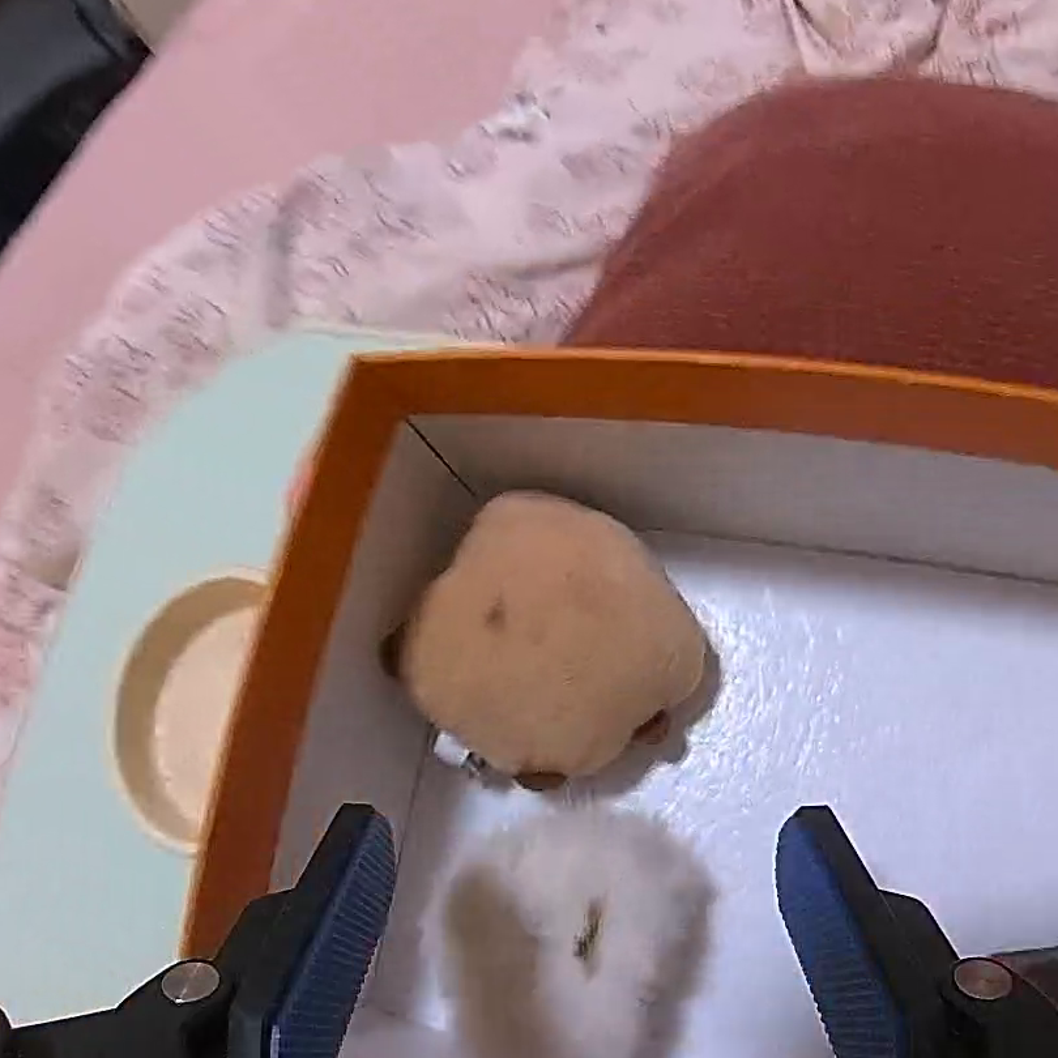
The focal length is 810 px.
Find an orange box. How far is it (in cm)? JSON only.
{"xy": [1009, 625], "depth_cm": 16.0}
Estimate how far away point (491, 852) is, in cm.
17.4
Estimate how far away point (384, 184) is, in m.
0.32
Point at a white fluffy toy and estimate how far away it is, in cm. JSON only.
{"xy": [572, 926], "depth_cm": 16.3}
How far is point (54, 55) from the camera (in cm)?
97.5
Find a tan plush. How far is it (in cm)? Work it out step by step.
Position in the image: (551, 648)
Opposite edges: (472, 751), (637, 537)
Apparent size = sqrt((637 - 472)^2 + (751 - 537)^2) = 270 px
Actual size: about 5.4 cm
Distance = focal length * actual size / apparent size = 810 * 5.4 / 270 = 16.2 cm
